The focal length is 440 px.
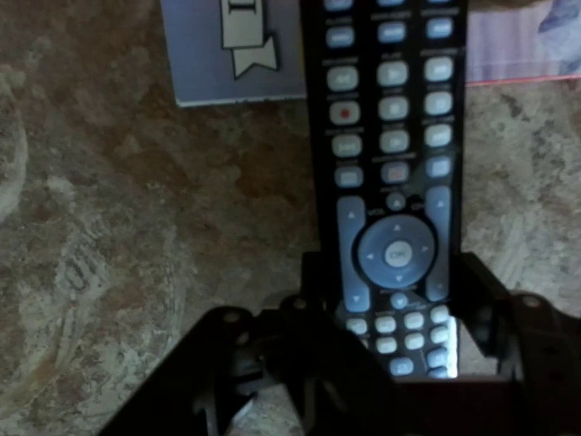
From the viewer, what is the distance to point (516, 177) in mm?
166

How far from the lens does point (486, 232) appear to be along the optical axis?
17.3cm

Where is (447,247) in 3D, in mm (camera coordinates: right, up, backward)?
(52, -10, -146)

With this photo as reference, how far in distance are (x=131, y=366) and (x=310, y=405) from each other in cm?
12.0

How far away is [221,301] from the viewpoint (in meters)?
0.186

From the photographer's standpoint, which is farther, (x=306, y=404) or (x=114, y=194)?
(x=114, y=194)

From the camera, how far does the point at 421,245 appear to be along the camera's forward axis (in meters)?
0.144

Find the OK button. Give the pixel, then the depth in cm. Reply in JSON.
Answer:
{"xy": [398, 254], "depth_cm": 14.4}

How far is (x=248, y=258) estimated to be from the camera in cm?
18.0

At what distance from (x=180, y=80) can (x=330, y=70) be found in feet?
0.190

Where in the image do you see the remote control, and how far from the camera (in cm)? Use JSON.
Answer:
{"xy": [390, 189], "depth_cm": 13.7}

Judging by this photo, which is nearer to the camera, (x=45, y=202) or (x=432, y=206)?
(x=432, y=206)

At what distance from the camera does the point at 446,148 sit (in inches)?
5.30

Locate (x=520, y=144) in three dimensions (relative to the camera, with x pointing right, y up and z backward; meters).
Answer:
(0.086, 0.028, -0.163)

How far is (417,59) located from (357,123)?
0.024 m

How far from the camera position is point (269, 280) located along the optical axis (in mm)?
182

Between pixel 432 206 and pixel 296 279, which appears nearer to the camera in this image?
pixel 432 206

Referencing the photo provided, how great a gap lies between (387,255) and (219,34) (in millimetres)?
93

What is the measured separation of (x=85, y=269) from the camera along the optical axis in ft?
0.602
